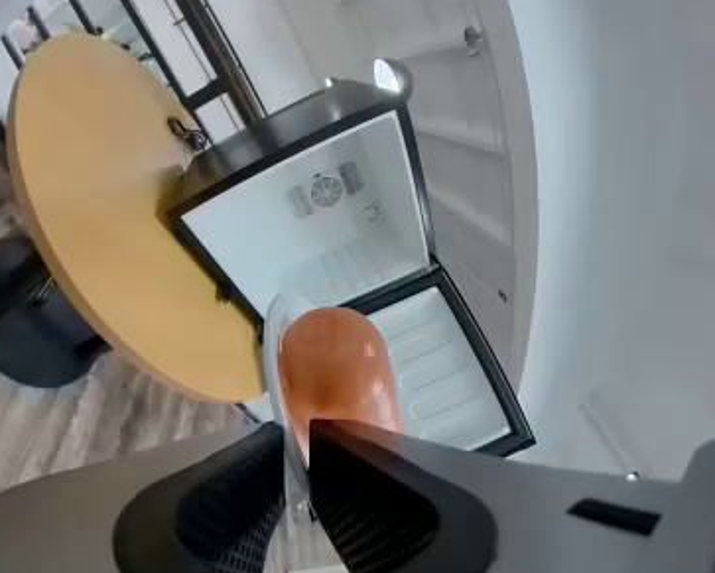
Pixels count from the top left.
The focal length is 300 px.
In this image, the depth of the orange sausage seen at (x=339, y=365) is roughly 115 mm.
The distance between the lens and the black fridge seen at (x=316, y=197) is 738 mm.
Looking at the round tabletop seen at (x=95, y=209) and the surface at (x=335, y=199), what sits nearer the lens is the round tabletop seen at (x=95, y=209).
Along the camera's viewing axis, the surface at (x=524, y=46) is 1037 mm out.
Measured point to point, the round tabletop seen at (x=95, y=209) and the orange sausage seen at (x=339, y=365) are 415 mm apart.
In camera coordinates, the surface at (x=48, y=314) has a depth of 679 mm.
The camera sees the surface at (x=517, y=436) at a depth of 518 mm.
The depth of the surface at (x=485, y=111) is 3049 mm.
